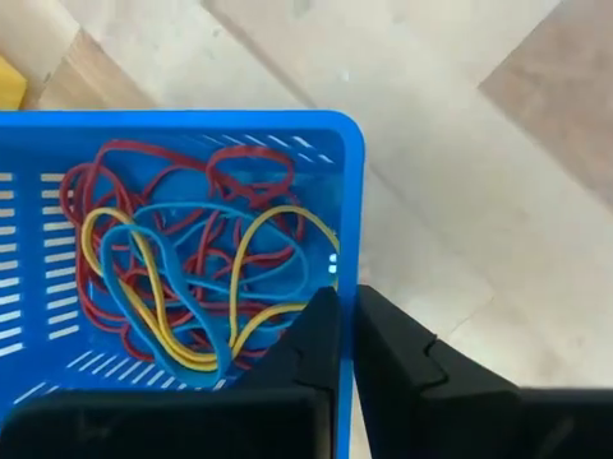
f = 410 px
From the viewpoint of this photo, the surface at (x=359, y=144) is 9.0 centimeters away.
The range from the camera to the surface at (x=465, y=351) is 14.7 centimeters.
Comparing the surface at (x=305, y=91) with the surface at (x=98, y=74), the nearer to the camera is the surface at (x=305, y=91).
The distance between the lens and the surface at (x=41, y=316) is 16.4 centimeters.
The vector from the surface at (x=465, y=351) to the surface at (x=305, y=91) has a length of 11.2 centimeters.
